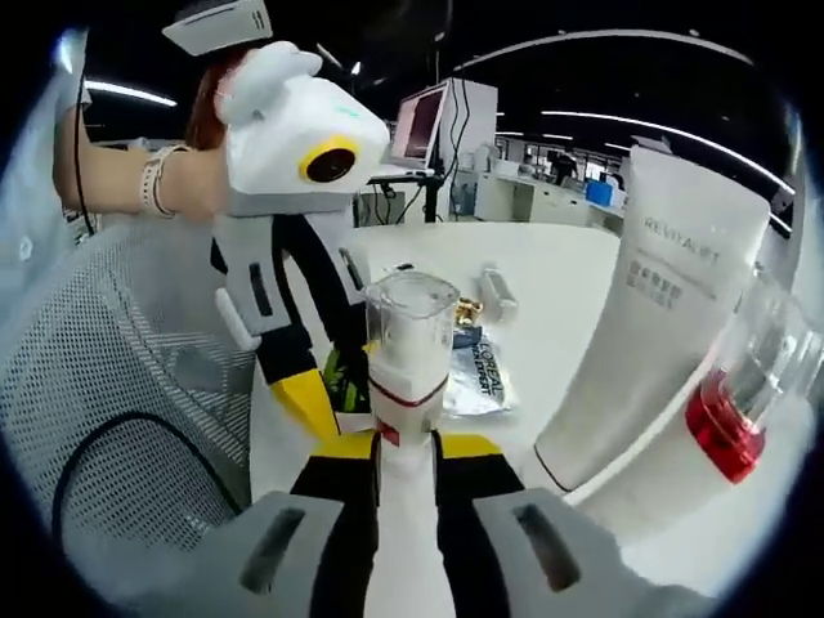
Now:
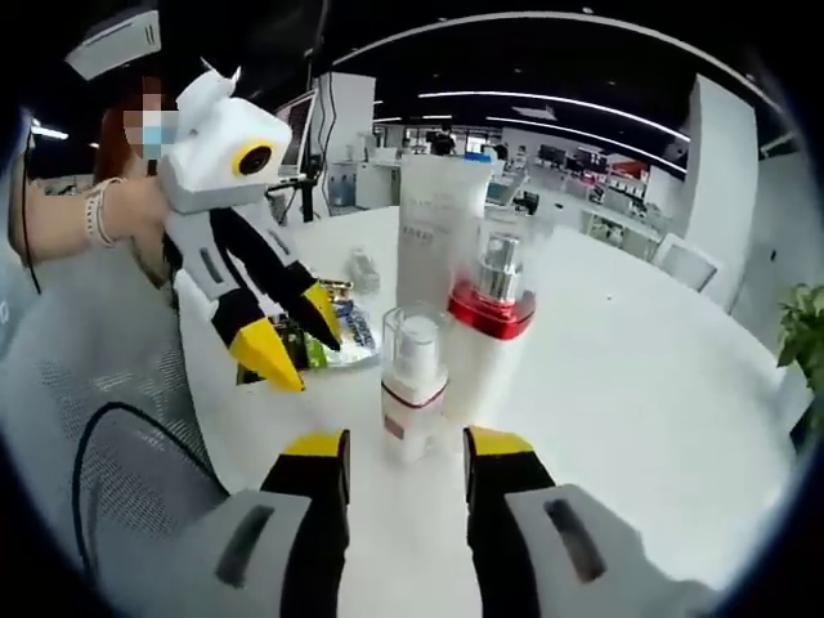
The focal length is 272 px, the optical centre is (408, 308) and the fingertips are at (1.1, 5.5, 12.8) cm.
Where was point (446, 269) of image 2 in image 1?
[692, 350]
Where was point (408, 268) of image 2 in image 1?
[625, 327]
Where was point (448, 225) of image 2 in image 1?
[709, 282]
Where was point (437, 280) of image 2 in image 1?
[669, 358]
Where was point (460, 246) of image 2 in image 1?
[721, 319]
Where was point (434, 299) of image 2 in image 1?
[655, 381]
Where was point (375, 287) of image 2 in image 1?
[511, 318]
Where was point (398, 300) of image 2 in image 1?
[585, 364]
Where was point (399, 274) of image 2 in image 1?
[601, 329]
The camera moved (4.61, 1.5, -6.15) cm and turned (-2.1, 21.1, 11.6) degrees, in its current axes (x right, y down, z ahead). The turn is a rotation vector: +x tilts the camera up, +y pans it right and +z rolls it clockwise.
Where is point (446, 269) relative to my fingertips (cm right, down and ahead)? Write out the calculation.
In image 1: (692, 350)
Lens distortion: too large to triangulate
Depth ≈ 14.2 cm
Right of the camera = (x - centre x) · depth / focal length = (446 - 408) · 14.2 / 272 = 2.0 cm
Down from the camera = (y - centre y) · depth / focal length = (269 - 308) · 14.2 / 272 = -2.0 cm
Offset = (right, down, depth) - fingertips = (2.0, -2.0, 14.2) - (1.1, 5.5, 12.8) = (0.9, -7.5, 1.4) cm
Between the fingers? no
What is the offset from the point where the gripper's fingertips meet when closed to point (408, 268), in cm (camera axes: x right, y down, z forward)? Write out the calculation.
In image 1: (625, 327)
Lens distortion: too large to triangulate
Depth ≈ 16.0 cm
Right of the camera = (x - centre x) · depth / focal length = (408 - 408) · 16.0 / 272 = 0.0 cm
Down from the camera = (y - centre y) · depth / focal length = (268 - 308) · 16.0 / 272 = -2.4 cm
Offset = (right, down, depth) - fingertips = (0.0, -2.4, 16.0) - (1.1, 5.5, 12.8) = (-1.1, -7.9, 3.2) cm
Between the fingers? no
